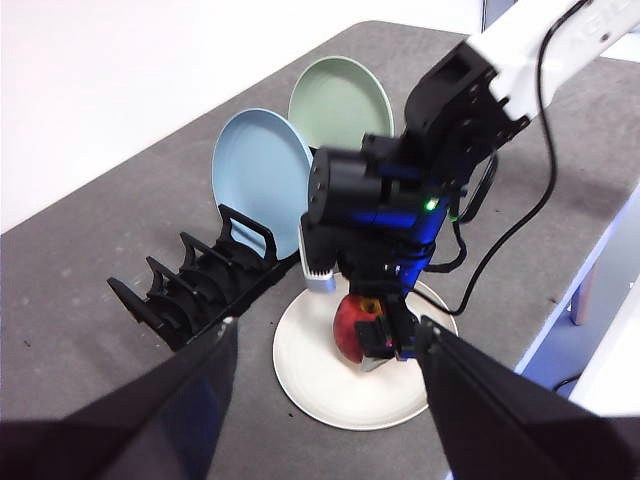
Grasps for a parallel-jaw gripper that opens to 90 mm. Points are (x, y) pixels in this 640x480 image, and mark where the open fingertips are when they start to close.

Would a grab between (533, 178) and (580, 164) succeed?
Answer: No

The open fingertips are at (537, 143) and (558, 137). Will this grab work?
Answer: No

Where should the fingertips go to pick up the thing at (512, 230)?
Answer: [[526, 156], [567, 141]]

